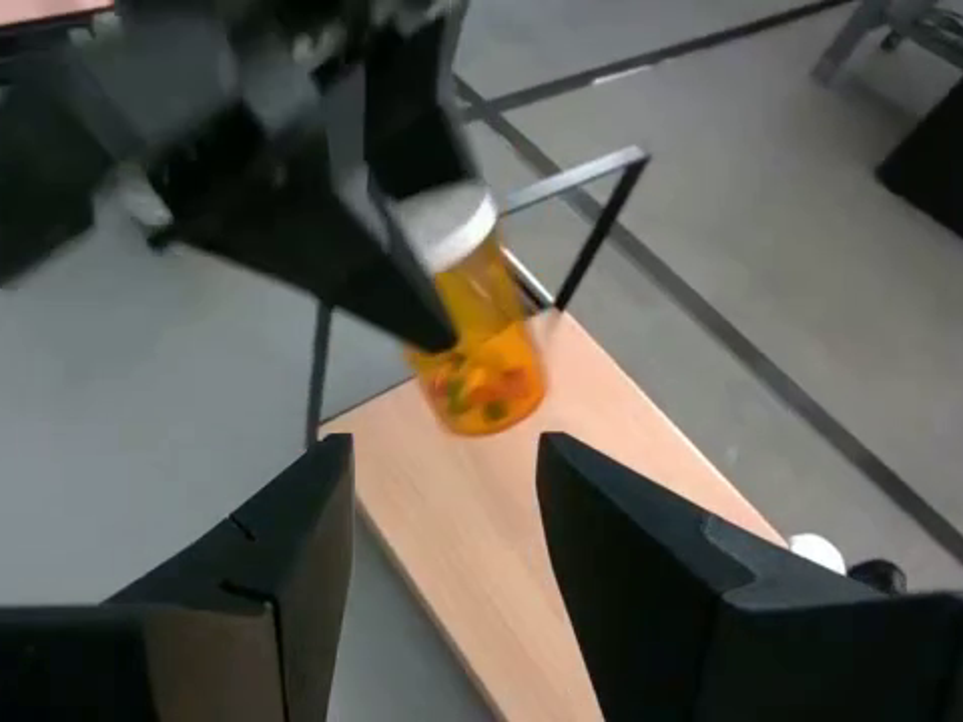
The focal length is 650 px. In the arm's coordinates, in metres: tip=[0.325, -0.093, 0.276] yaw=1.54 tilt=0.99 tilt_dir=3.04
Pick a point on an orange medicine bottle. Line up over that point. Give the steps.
Orange medicine bottle: pixel (478, 362)
Spot straight below the gripper: (357, 711)
Offset right in the picture ≈ 0.019 m
Offset up in the picture ≈ 0.063 m
Picture right, in the arm's axes = (cos(yaw), sin(yaw)) = (cos(1.54), sin(1.54)) = (0.031, 1.000)
Picture up, in the arm's axes = (-sin(yaw), cos(yaw)) = (-1.000, 0.031)
Move = offset right · picture right + offset up · picture up = 0.019 · (0.031, 1.000) + 0.063 · (-1.000, 0.031) = (-0.062, 0.021) m
Target = tip + move = (0.325, -0.093) + (-0.062, 0.021) = (0.263, -0.072) m
Length of the move = √((-0.062)² + 0.021²) = 0.065 m
Already lined up (within 0.02 m)? 0.065 ≥ 0.02, so no
